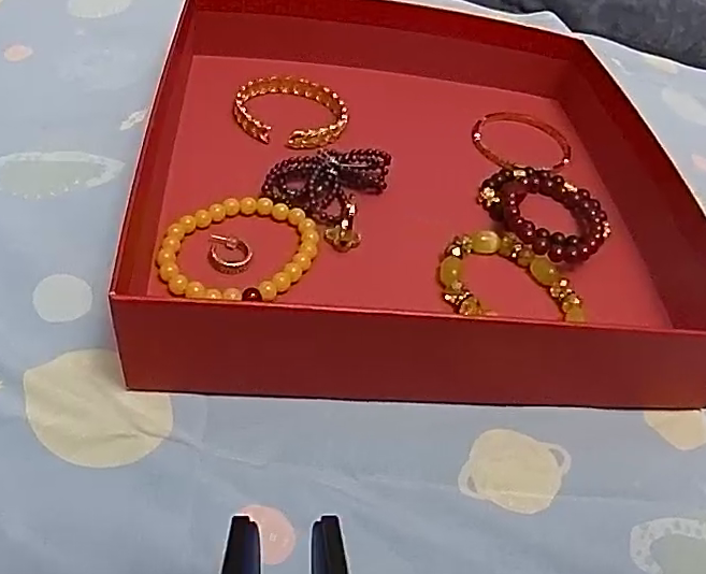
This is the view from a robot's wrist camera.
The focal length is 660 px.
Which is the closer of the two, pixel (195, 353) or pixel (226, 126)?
pixel (195, 353)
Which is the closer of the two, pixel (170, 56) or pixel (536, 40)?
pixel (170, 56)
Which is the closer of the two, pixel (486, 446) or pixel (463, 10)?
pixel (486, 446)
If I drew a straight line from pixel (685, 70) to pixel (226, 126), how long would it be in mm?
426 millimeters
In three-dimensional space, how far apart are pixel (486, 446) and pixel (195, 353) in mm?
106 millimeters
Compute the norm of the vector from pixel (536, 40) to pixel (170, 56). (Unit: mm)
225 millimeters
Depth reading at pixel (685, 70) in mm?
518 millimeters
